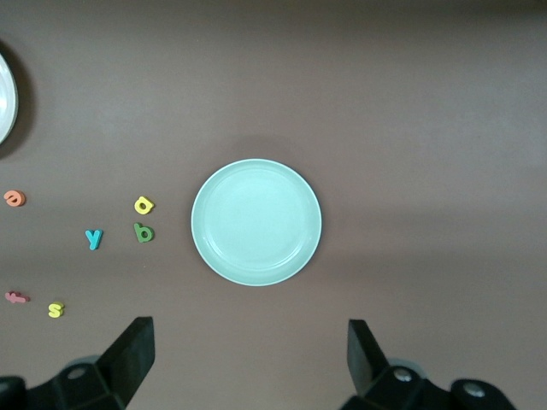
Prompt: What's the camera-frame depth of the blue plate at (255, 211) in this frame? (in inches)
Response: around 20.6 inches

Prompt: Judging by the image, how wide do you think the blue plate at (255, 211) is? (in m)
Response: around 0.198 meters

